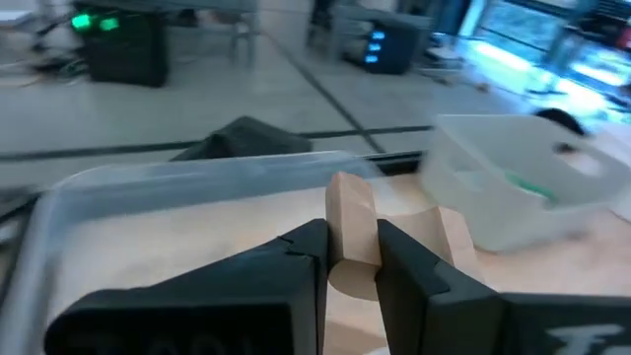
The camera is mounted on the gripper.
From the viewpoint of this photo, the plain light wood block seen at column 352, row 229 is 9.3 cm away.
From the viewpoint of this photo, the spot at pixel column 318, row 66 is 315.4 cm away.
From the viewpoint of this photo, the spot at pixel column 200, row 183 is 26.9 cm away.
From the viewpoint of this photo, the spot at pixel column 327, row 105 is 248.1 cm away.
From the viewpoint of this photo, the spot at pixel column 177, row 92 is 223.7 cm away.
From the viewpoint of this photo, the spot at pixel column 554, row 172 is 40.4 cm away.
